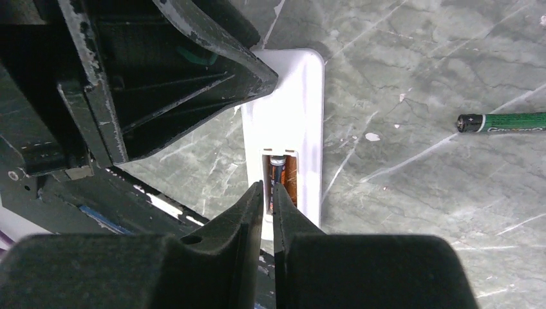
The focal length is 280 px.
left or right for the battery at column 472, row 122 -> right
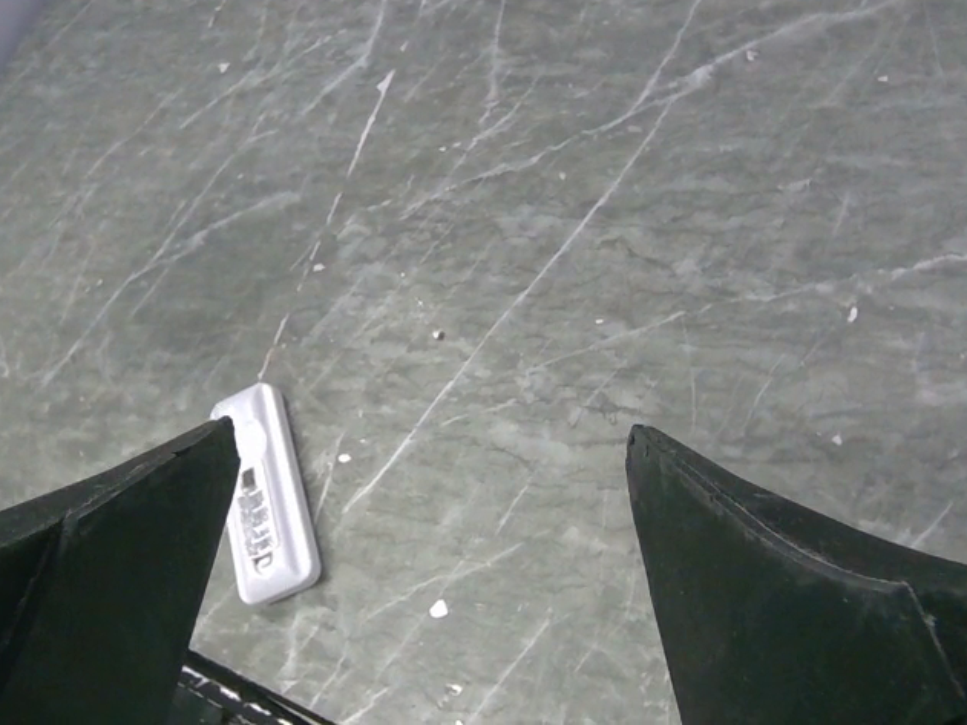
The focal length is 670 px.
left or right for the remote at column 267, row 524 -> left
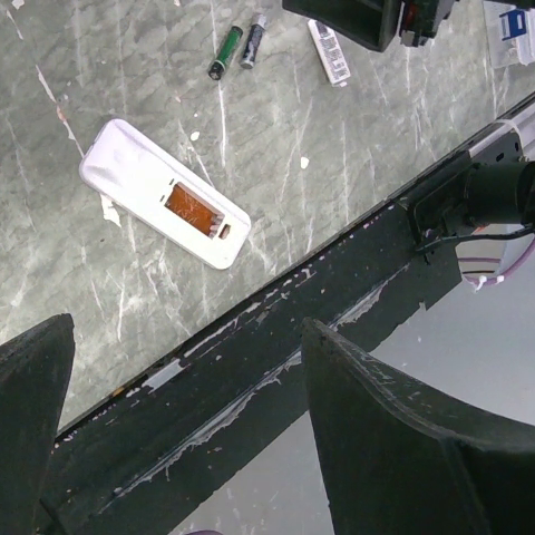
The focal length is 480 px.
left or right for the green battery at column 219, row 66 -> right
